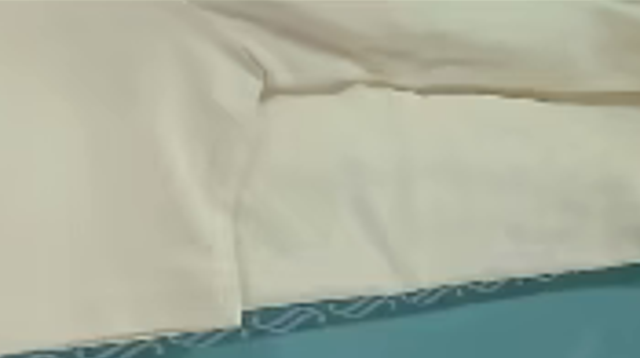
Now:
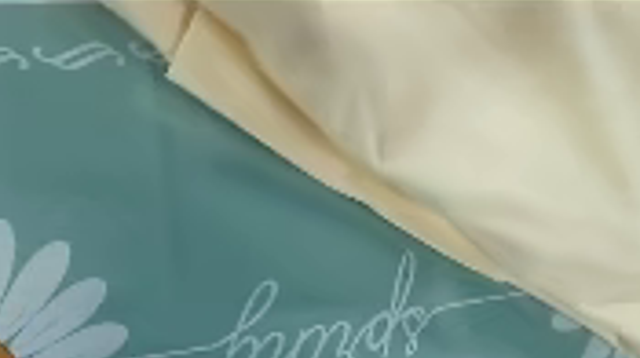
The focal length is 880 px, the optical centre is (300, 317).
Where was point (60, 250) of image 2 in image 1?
out of view
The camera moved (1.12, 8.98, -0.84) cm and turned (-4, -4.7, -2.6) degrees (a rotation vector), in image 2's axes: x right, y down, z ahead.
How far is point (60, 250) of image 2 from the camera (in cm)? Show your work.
Match in image 1: out of view, so can't triangulate
Estimated depth ≈ 33.1 cm
